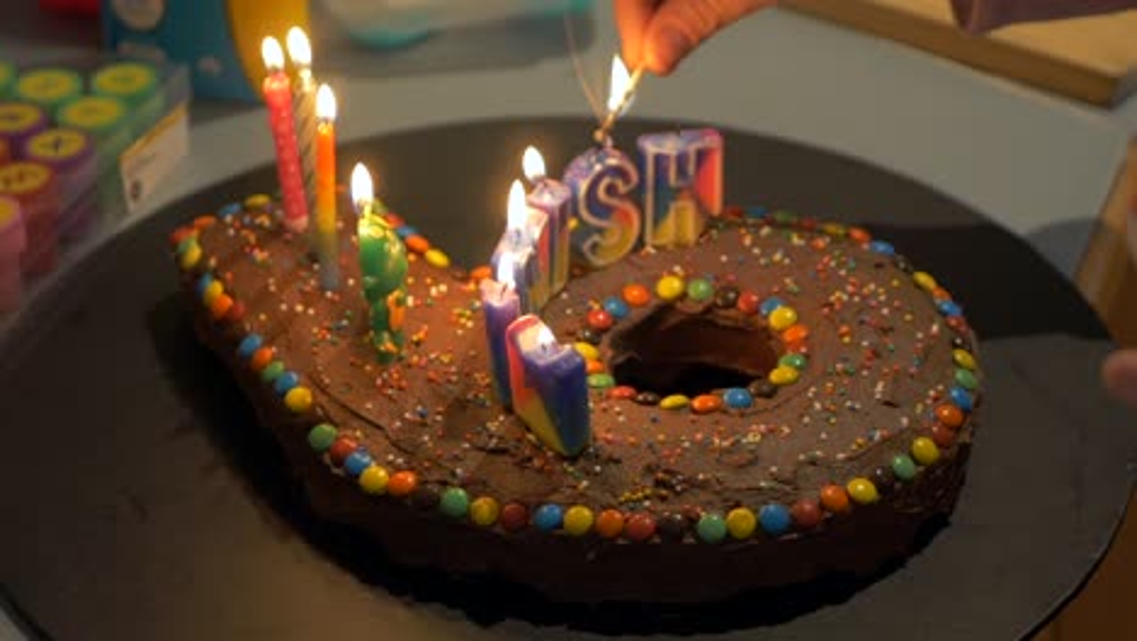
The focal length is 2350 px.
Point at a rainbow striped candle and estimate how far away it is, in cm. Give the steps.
Location: (547, 387)
Opposite edges: (521, 319), (574, 455)
Span in pixels = sqrt((574 - 521)^2 + (455 - 319)^2) = 146 px
True span: about 6.3 cm
Depth = focal length * true span / span in pixels = 2350 * 6.3 / 146 = 101.4 cm
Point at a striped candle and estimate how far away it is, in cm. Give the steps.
Location: (304, 108)
Opposite edges: (297, 27), (312, 210)
Span in pixels = sqrt((312 - 297)^2 + (210 - 27)^2) = 184 px
True span: about 8.6 cm
Depth = focal length * true span / span in pixels = 2350 * 8.6 / 184 = 109.8 cm
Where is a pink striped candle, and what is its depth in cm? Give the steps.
Location: (285, 137)
Opposite edges: (268, 37), (300, 231)
Span in pixels = sqrt((300 - 268)^2 + (231 - 37)^2) = 197 px
True span: about 9.4 cm
Depth = focal length * true span / span in pixels = 2350 * 9.4 / 197 = 112.1 cm
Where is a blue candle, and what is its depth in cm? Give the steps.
Location: (499, 324)
Opposite edges: (501, 258), (506, 406)
Span in pixels = sqrt((506 - 501)^2 + (406 - 258)^2) = 148 px
True span: about 6.5 cm
Depth = focal length * true span / span in pixels = 2350 * 6.5 / 148 = 103.2 cm
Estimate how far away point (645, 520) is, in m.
1.00
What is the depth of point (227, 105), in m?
1.39
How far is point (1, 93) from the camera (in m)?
1.30
